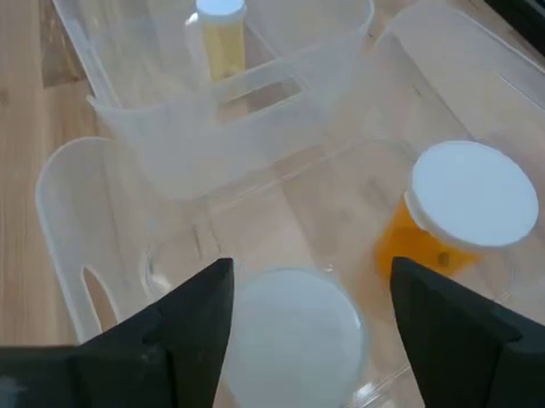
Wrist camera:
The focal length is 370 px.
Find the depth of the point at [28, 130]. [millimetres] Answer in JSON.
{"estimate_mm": 245}
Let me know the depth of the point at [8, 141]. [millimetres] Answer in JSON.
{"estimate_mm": 240}
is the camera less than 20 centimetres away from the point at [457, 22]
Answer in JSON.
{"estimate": false}
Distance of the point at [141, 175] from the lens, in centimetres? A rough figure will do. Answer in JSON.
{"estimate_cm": 23}
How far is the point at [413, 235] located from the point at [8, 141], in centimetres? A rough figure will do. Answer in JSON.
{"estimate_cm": 26}
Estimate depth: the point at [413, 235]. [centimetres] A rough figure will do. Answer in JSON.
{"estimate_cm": 15}
